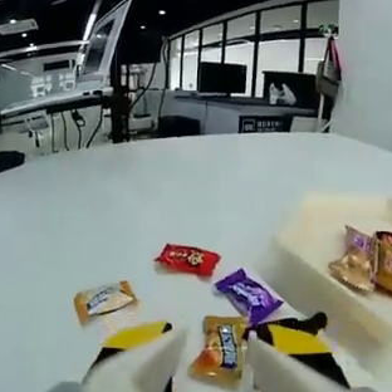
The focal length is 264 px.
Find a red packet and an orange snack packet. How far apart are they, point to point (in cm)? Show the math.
Red packet: pixel (187, 258), depth ≈ 19.8 cm
Orange snack packet: pixel (220, 348), depth ≈ 12.7 cm
Difference across the image ≈ 4.3 cm
Depth difference = 19.8 - 12.7 = 7.1 cm
Distance = √(difference across the image² + depth difference²) = √(4.3² + 7.1²) = 8.3 cm
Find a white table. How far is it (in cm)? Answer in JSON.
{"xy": [48, 253], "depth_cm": 20.0}
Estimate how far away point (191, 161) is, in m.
0.46
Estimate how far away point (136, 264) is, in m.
0.20
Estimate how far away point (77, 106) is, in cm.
51.1
